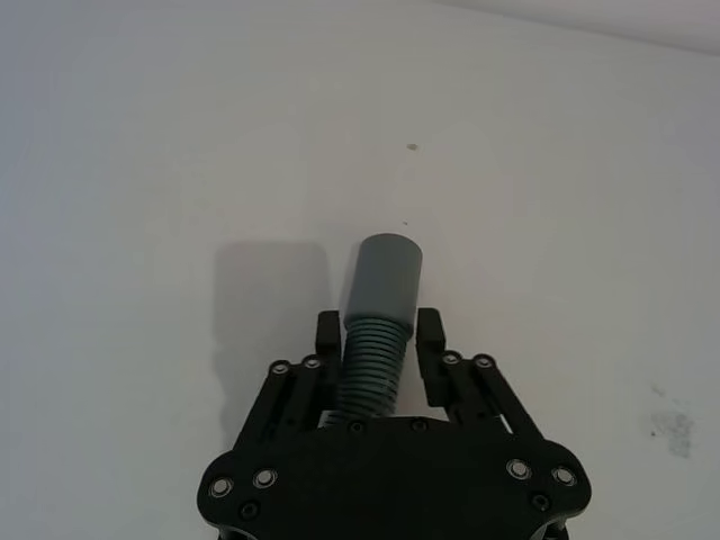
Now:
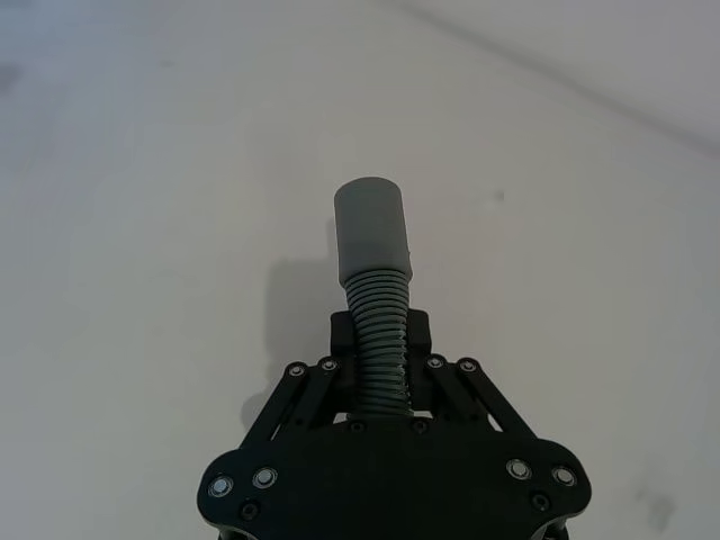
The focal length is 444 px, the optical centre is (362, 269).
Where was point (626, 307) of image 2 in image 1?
[575, 232]
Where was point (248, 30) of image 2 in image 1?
[48, 39]
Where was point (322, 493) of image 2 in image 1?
on the gripper
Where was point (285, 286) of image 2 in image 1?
[200, 344]
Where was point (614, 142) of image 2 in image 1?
[506, 53]
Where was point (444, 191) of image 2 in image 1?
[347, 166]
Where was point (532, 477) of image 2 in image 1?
on the gripper
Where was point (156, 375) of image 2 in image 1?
[74, 521]
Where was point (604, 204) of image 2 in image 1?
[518, 125]
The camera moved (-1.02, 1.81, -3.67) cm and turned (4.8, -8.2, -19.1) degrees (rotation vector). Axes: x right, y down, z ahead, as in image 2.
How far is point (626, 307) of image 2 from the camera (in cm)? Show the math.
Same point in image 1: (575, 232)
Lens distortion: small
Corrected for the turn = (575, 232) rotated by (-4.8, 8.2, 19.1) degrees = (653, 356)
Shift in y = 356 − 307 = 49 px
Pixels from centre = 356 − 269 = 87 px
Depth = (focal length × move down − pixels from centre × move ahead) ÷ shift = (444 × 1.81 − 87 × (-3.67)) ÷ 49 = (803.64 − (-319.29)) ÷ 49 = 1122.93 ÷ 49 = 22.9 cm
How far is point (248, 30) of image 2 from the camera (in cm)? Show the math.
Same point in image 1: (48, 39)
Lens distortion: small
Corrected for the turn = (48, 39) rotated by (-4.8, 8.2, 19.1) degrees = (219, 29)
Shift in x = 219 − 248 = -29 px
Pixels from centre = 219 − 362 = -143 px
Depth = (focal length × move right − pixels from centre × move ahead) ÷ shift = (444 × (-1.02) − (-143) × (-3.67)) ÷ (-29) = (-452.88 − 524.81) ÷ (-29) = -977.69 ÷ (-29) = 33.7 cm
